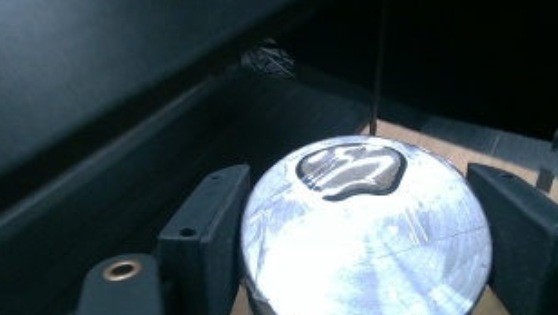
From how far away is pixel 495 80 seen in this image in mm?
970

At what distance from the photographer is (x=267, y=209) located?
8.9 centimetres

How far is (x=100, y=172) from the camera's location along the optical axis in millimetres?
747

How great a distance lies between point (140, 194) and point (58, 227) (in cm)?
12.9

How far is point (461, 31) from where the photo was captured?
0.964 m

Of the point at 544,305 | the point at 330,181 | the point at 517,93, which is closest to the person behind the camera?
the point at 544,305

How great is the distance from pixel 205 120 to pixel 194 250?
2.626 ft

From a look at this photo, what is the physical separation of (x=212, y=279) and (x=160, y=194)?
0.650 m

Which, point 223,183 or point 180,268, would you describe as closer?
point 180,268

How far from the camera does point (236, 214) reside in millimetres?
91

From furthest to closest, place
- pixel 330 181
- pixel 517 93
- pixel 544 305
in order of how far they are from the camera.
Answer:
1. pixel 517 93
2. pixel 330 181
3. pixel 544 305

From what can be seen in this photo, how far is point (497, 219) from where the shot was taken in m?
0.085

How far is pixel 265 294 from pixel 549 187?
2.434 ft

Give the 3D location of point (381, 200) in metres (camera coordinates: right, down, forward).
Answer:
(0.023, 0.009, 0.085)

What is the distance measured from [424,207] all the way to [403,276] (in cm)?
1.8

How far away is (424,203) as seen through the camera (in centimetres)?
8.4

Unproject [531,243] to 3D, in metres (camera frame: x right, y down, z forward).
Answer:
(0.050, 0.017, 0.072)

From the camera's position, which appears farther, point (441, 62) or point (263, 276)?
point (441, 62)

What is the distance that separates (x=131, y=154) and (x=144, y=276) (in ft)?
2.489

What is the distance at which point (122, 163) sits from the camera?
76.2 cm

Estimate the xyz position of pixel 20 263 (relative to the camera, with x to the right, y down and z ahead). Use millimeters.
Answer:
(-375, 155, 605)

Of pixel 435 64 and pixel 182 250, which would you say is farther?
pixel 435 64

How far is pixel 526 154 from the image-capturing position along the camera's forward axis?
1477 mm
